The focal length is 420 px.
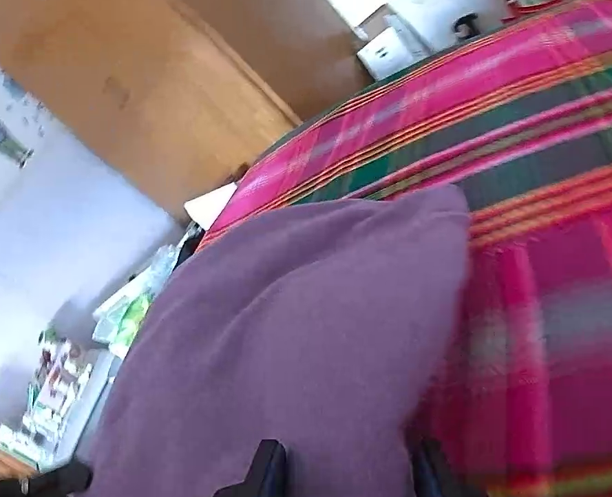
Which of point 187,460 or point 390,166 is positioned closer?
point 187,460

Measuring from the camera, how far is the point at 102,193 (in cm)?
147.7

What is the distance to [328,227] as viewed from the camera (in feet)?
0.66

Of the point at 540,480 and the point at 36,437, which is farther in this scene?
the point at 36,437

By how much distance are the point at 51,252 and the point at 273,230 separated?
140.9cm

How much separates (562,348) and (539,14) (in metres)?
0.38

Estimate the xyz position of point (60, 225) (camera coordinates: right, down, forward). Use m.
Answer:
(-0.883, -0.127, 1.352)

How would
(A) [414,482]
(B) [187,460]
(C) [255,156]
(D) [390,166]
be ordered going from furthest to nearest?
1. (C) [255,156]
2. (D) [390,166]
3. (B) [187,460]
4. (A) [414,482]

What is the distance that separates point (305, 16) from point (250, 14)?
22.3 centimetres

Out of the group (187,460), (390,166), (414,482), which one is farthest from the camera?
(390,166)

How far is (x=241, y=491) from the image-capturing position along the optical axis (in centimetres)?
8.5

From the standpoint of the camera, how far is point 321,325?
0.14 meters

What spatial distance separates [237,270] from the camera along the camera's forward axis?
0.668ft

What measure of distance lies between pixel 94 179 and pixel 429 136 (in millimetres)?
1494

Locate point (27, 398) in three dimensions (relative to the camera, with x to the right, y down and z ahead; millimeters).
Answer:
(-951, 433, 1128)

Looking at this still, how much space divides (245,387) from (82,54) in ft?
4.31

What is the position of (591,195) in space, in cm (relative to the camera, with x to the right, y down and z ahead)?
(12.1, -3.0, 15.3)

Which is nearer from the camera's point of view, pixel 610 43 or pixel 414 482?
pixel 414 482

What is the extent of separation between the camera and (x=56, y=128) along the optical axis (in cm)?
138.9

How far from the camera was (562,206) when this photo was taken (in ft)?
0.53

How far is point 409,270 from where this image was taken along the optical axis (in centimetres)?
14.2

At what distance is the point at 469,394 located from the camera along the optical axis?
13.3 cm
